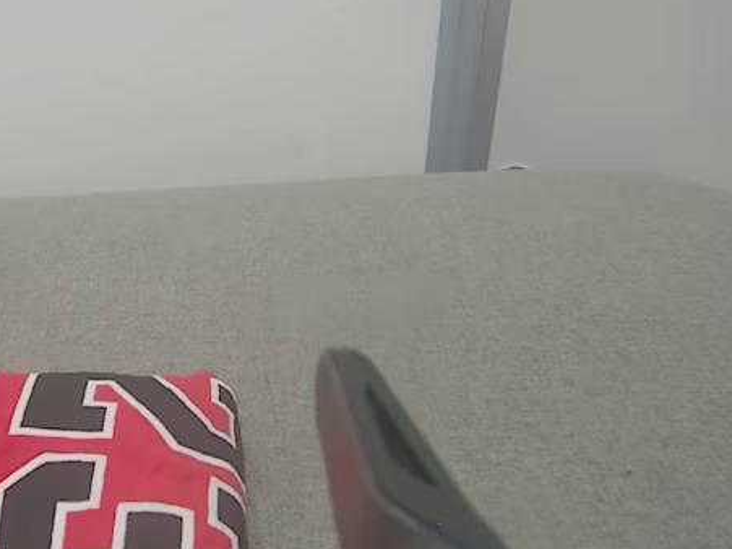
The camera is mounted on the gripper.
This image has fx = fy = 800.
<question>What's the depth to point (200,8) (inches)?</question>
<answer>23.8 inches</answer>
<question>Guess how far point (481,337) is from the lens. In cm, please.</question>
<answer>35.3 centimeters</answer>
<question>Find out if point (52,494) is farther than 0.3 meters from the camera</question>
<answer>Nope</answer>
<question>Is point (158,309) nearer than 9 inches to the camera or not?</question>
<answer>Nope</answer>
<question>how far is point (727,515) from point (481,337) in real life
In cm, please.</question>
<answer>10.4 centimeters</answer>
